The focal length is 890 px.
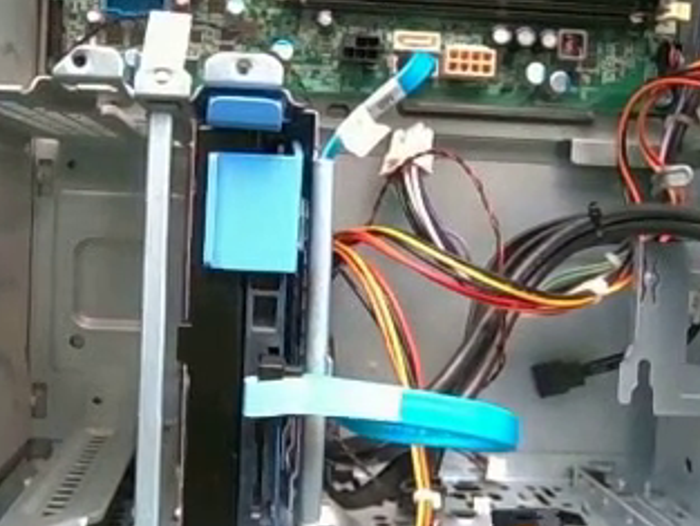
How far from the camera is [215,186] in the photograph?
195mm

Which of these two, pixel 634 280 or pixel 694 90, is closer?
pixel 634 280

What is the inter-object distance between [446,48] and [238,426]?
18.5cm

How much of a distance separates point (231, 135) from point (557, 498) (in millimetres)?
218

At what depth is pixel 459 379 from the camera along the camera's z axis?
0.289 meters

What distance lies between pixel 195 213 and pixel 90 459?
135mm

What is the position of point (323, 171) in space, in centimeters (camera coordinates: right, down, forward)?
(-0.7, -2.2, 20.8)

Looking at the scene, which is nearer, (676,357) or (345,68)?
(676,357)

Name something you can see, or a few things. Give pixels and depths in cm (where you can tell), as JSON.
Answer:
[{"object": "disk", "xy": [247, 370], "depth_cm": 20.3}, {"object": "blue flat cable", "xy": [385, 417]}]

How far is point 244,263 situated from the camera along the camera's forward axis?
0.197m

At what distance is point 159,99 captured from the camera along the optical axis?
0.196 metres

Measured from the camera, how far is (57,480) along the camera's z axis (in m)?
0.271

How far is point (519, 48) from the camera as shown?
1.119 ft

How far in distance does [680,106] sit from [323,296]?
19.6 cm

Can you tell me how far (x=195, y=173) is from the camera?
19.8 centimetres

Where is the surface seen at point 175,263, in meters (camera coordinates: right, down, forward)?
(-0.040, 0.000, 0.202)

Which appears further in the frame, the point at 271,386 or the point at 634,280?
the point at 634,280

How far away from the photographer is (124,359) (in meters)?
0.348
